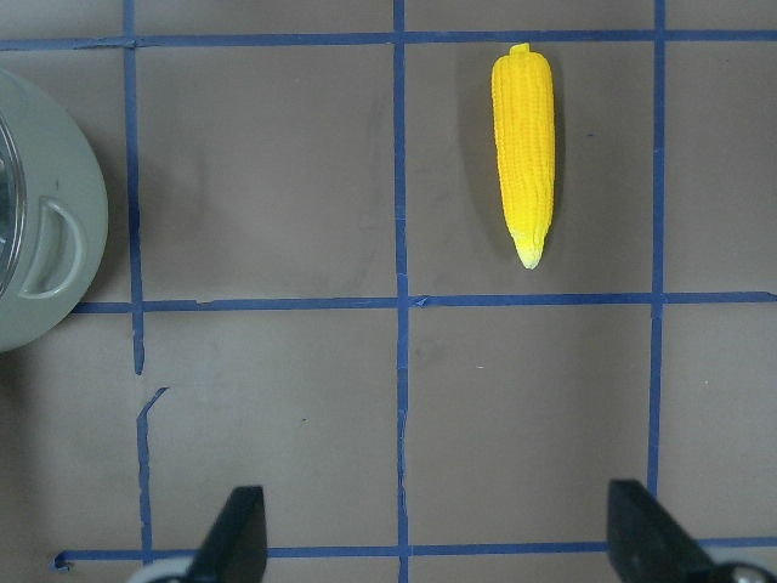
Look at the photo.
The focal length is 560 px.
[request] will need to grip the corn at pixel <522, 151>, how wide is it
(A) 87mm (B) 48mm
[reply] (B)
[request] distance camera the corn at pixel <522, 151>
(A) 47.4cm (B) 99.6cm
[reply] (A)
